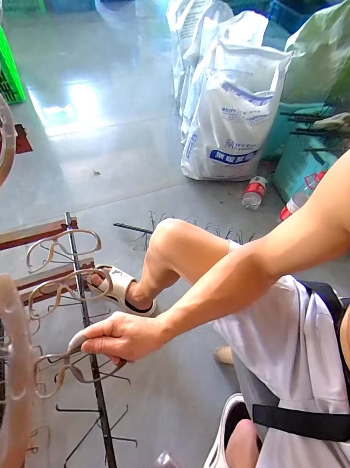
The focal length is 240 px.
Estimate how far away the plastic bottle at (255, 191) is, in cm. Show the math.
Edge pixels: (260, 176), (248, 209)
Physical size: about 16.7 cm
Size in pixels = sqrt((260 - 248)^2 + (209 - 176)^2) = 35 px
Distance = focal length * physical size / size in pixels = 240 * 16.7 / 35 = 114.5 cm
